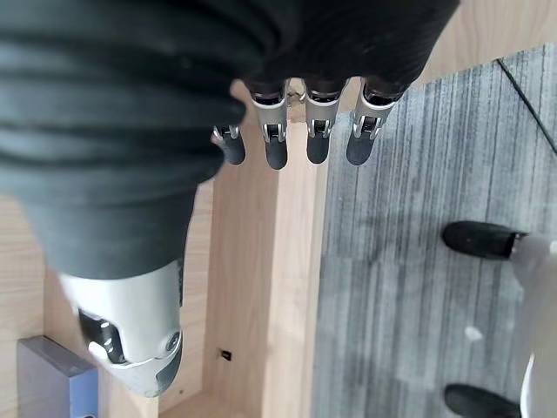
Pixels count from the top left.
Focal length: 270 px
Input: Of the spot at [487, 286] and the spot at [135, 283], which one is farther from the camera? Answer in a sentence.
Output: Of the spot at [135, 283] and the spot at [487, 286], the more distant from the viewpoint is the spot at [487, 286].
Input: At what distance from the camera does the spot at [535, 166] appear? Answer in a sentence.
Output: In this image, the depth of the spot at [535, 166] is roughly 49.0 cm.
Input: Which one is less deep in the scene, the spot at [24, 348] or the spot at [356, 275]? Answer in a sentence.
Output: Between the spot at [356, 275] and the spot at [24, 348], the nearer to the camera turns out to be the spot at [24, 348].
Input: Can you estimate how far the spot at [287, 49] is from the spot at [432, 23]? Answer in a sentence.
Output: Taking depth into account, the spot at [432, 23] and the spot at [287, 49] are 3.6 cm apart.
Input: What's the 3D distance the spot at [535, 166] to the spot at [487, 286]? Answer in a sentence.
Output: The spot at [487, 286] lies at a distance from the spot at [535, 166] of about 23.7 cm.
Input: Tell me how far it is between the spot at [356, 275] and the spot at [135, 283]. Answer in a sentence.
Output: A string stretched from the spot at [356, 275] to the spot at [135, 283] would measure 66.7 cm.
Input: Need depth of the spot at [432, 23] from the camera. Answer in a sentence.
Output: Relative to the camera, the spot at [432, 23] sits at a depth of 6.6 cm.
Input: Compute the depth of the spot at [287, 49] in camera coordinates. Answer in a sentence.
Output: Along the camera's viewing axis, the spot at [287, 49] is 6.5 cm out.
